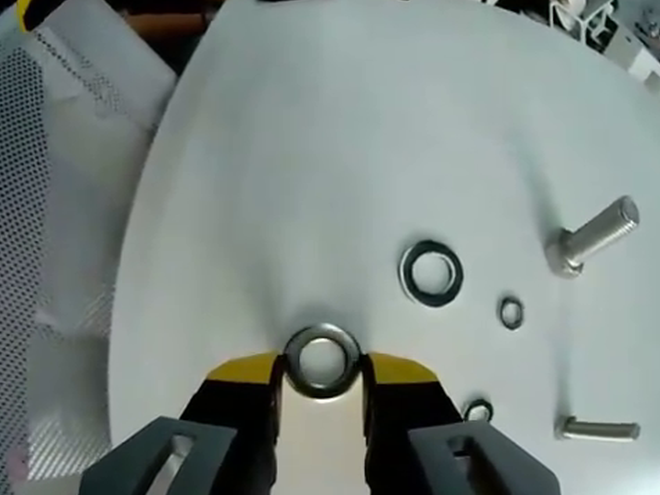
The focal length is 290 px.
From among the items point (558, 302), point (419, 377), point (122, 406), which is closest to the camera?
point (419, 377)

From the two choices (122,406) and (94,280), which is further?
(94,280)

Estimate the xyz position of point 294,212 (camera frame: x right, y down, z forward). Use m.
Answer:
(-0.019, -0.018, 0.155)

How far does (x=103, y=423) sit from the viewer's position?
111 mm

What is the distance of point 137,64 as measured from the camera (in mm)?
165

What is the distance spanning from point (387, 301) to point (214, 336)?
8.5 cm

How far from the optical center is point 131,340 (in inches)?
4.96

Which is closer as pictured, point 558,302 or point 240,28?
point 558,302

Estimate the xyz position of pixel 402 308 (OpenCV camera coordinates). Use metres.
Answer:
(0.035, 0.030, 0.137)

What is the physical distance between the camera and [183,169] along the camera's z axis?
165 mm

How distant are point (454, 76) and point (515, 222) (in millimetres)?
143

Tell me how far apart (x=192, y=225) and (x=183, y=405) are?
9.7 centimetres

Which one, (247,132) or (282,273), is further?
(247,132)

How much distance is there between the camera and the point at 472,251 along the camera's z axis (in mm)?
149

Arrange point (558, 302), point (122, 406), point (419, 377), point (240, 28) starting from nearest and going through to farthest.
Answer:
point (419, 377)
point (122, 406)
point (558, 302)
point (240, 28)

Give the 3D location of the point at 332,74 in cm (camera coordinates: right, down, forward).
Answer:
(0.3, -13.5, 20.2)

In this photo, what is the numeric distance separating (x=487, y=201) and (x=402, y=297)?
0.273 ft

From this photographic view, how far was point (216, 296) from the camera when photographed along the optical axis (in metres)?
0.137

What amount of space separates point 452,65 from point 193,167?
239mm

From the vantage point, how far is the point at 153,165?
168mm

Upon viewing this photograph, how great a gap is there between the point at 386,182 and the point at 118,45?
22.8 centimetres

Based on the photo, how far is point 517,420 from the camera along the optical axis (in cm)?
11.3

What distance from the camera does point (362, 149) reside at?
0.172 metres
